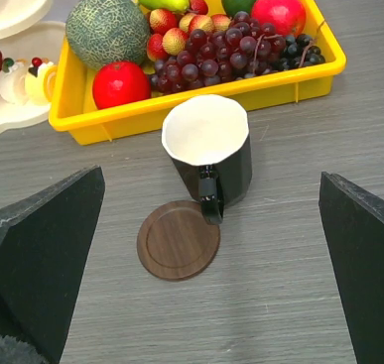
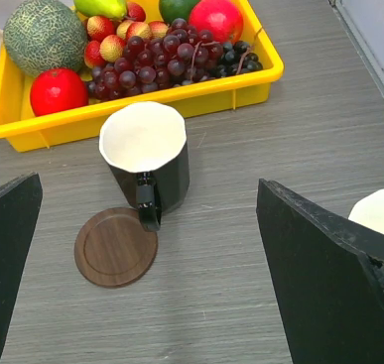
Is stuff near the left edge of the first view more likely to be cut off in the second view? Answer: Yes
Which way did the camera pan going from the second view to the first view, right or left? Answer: Left
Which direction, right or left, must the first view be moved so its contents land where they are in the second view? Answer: Left
